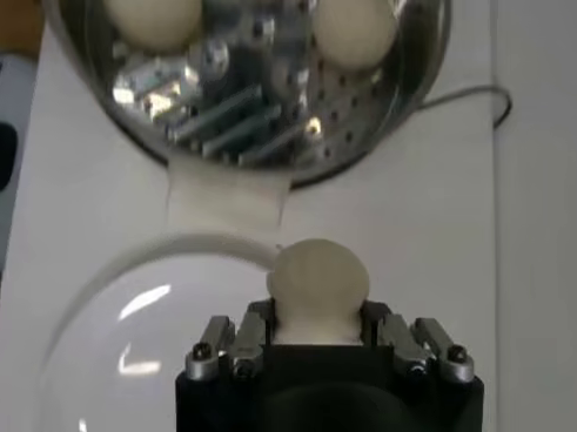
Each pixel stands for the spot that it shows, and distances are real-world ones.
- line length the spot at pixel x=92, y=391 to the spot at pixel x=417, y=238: 41.8 cm.
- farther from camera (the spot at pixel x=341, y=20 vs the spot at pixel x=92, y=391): The spot at pixel x=92, y=391.
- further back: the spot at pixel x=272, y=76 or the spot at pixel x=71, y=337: The spot at pixel x=71, y=337.
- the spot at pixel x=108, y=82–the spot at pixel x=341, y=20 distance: 20.0 cm.
